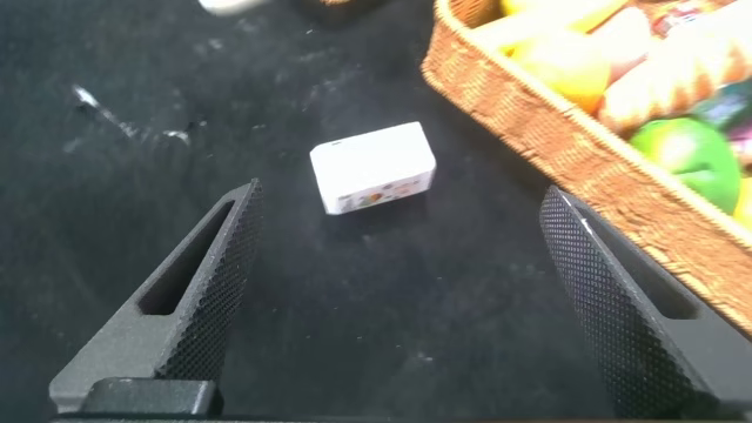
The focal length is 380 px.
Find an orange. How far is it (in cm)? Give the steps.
Location: (562, 56)
Opposite edges: (535, 38), (606, 86)
Span in pixels = sqrt((606 - 535)**2 + (86 - 38)**2) = 86 px
True span ~ 6.3 cm
Depth = focal length * true span / span in pixels = 380 * 6.3 / 86 = 27.8 cm
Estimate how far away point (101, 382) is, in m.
0.063
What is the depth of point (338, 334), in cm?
26.1
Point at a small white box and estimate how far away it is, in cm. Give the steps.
Location: (374, 166)
Opposite edges: (318, 182), (432, 153)
Span in pixels = sqrt((432 - 318)**2 + (182 - 153)**2) = 118 px
True span ~ 8.4 cm
Depth = focal length * true span / span in pixels = 380 * 8.4 / 118 = 27.1 cm
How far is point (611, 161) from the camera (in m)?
0.263
